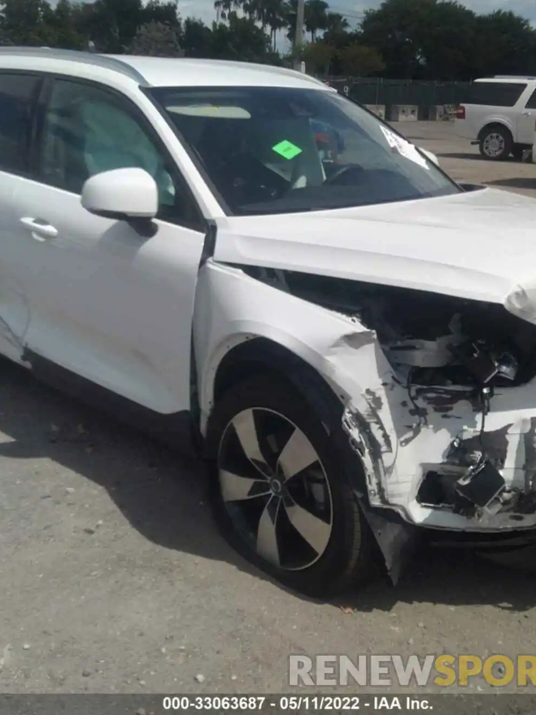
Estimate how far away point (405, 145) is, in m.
4.62
